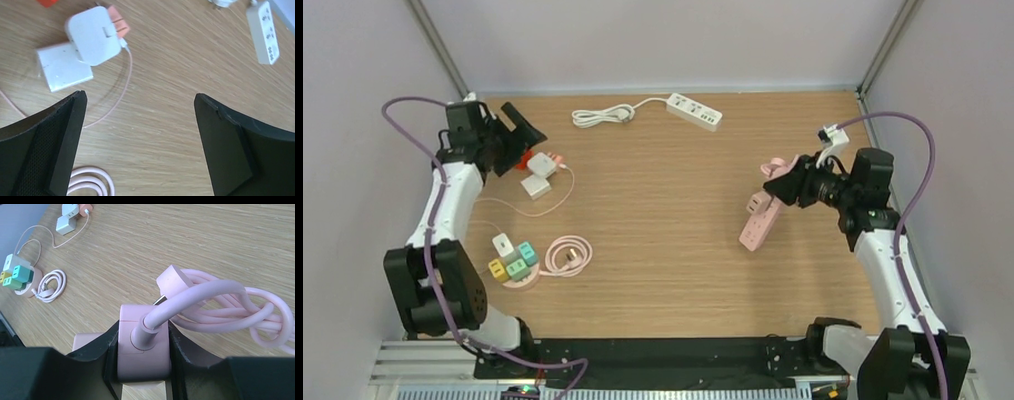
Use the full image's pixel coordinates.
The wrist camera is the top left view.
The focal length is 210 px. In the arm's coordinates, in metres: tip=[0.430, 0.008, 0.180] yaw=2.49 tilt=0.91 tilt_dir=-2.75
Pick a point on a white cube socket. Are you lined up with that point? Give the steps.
White cube socket: at (62, 67)
Where the gripper would land, going straight down: (81, 73)
Error right in the picture ≈ -0.024 m
Error up in the picture ≈ 0.008 m
Picture right, in the arm's axes = (cos(yaw), sin(yaw)) = (cos(2.49), sin(2.49)) = (-0.795, 0.606)
Picture up, in the arm's axes = (-sin(yaw), cos(yaw)) = (-0.606, -0.795)
Move = error right · picture right + error up · picture up = -0.024 · (-0.795, 0.606) + 0.008 · (-0.606, -0.795) = (0.014, -0.021) m
Target = tip + move = (0.430, 0.008) + (0.014, -0.021) = (0.444, -0.013) m
Distance to move = √(0.014² + (-0.021)²) = 0.025 m
Lined up (within 0.02 m)? 0.025 ≥ 0.02, so no
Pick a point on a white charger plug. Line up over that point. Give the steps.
White charger plug: at (94, 37)
Where the gripper would land, going straight down: (81, 73)
Error right in the picture ≈ 0.011 m
Error up in the picture ≈ 0.045 m
Picture right, in the arm's axes = (cos(yaw), sin(yaw)) = (cos(2.49), sin(2.49)) = (-0.795, 0.606)
Picture up, in the arm's axes = (-sin(yaw), cos(yaw)) = (-0.606, -0.795)
Move = error right · picture right + error up · picture up = 0.011 · (-0.795, 0.606) + 0.045 · (-0.606, -0.795) = (-0.036, -0.029) m
Target = tip + move = (0.430, 0.008) + (-0.036, -0.029) = (0.394, -0.021) m
Distance to move = √((-0.036)² + (-0.029)²) = 0.046 m
Lined up before moving (within 0.02 m)? 0.046 ≥ 0.02, so no
